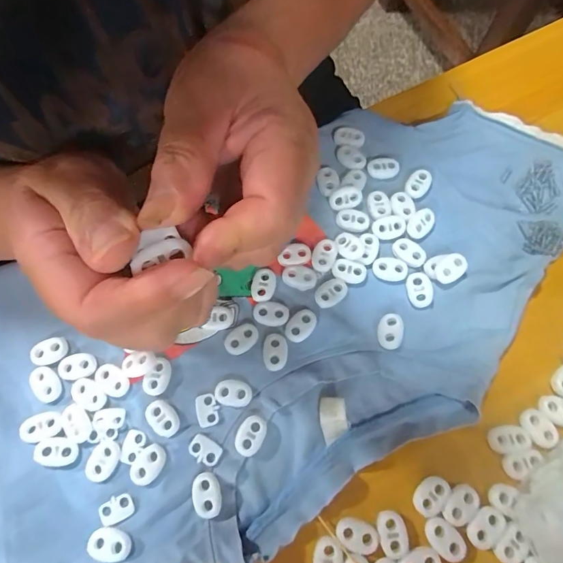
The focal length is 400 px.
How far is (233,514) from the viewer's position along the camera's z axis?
214mm

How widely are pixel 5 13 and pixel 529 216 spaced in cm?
31.4

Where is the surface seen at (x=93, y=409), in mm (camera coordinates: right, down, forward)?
(-111, 76, 229)

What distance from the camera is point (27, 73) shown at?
17.8 centimetres

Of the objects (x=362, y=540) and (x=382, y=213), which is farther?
(x=382, y=213)

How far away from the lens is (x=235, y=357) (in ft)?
0.797

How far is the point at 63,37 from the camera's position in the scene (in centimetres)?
17.9

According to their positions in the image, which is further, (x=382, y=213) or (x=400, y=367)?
(x=382, y=213)

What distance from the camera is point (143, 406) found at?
0.232m

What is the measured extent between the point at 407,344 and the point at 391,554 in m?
0.112

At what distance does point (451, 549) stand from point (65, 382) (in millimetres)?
236

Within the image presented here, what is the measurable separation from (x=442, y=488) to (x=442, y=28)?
1191mm

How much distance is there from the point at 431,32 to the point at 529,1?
265 mm

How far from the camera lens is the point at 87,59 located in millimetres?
192

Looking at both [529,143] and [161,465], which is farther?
[529,143]

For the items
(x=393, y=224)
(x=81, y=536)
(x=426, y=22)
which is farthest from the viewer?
(x=426, y=22)

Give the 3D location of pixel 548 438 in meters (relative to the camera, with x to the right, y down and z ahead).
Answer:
(0.149, 0.088, 0.228)

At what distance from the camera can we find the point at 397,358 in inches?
9.55

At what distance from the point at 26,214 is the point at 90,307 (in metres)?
0.050

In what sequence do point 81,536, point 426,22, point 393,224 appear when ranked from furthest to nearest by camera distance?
point 426,22 → point 393,224 → point 81,536

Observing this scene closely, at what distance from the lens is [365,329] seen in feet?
0.829

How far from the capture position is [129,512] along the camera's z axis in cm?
21.3

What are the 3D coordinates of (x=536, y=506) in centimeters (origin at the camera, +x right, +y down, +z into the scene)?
(12.0, 10.7, 19.2)
